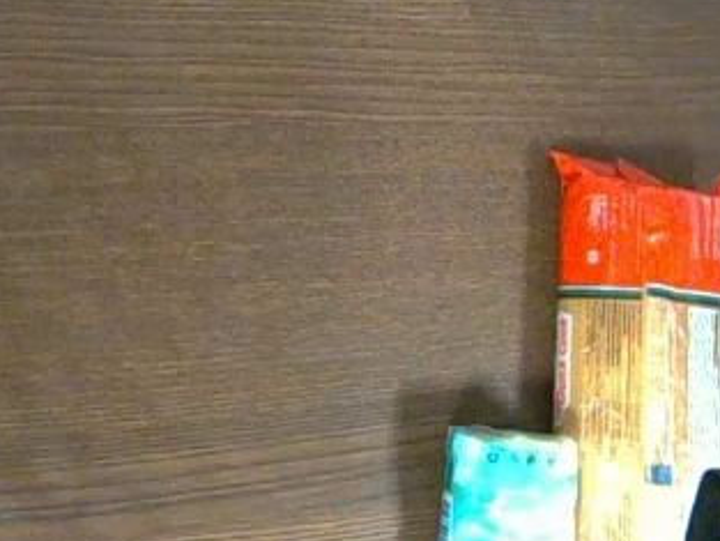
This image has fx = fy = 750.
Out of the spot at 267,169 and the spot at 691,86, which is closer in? The spot at 267,169
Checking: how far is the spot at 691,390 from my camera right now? 33.2 cm
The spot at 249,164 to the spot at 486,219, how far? 11.5 cm
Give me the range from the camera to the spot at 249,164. 33.7 cm
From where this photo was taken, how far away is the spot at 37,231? 31.4 cm
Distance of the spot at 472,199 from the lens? 35.9 cm
